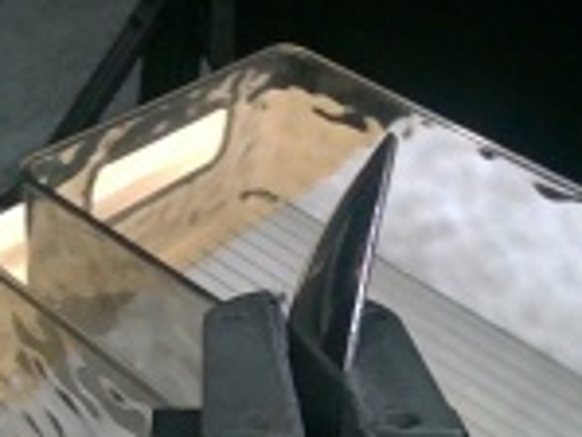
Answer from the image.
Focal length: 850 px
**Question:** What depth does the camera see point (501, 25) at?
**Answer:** 72 centimetres.

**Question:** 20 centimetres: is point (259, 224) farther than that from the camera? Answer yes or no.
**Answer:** Yes.

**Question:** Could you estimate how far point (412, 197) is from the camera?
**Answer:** 37 centimetres.

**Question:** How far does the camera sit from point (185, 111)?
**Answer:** 33 centimetres.

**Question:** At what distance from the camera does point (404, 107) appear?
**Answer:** 35 centimetres.

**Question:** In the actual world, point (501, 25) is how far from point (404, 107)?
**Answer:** 40 centimetres.

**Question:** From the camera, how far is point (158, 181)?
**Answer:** 34 centimetres.

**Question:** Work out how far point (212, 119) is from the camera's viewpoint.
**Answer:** 35 centimetres.

